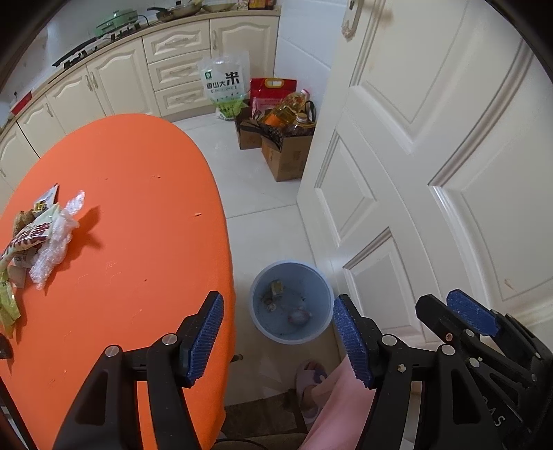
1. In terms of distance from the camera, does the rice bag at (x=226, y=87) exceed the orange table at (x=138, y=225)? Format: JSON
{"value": true}
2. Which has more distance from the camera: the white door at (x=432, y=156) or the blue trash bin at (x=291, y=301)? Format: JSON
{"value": "blue trash bin"}
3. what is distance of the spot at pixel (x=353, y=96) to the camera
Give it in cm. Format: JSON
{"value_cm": 41.2}
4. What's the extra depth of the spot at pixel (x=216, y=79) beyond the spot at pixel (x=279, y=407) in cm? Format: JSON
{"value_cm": 35.8}
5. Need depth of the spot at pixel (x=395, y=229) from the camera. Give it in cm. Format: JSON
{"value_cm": 39.1}
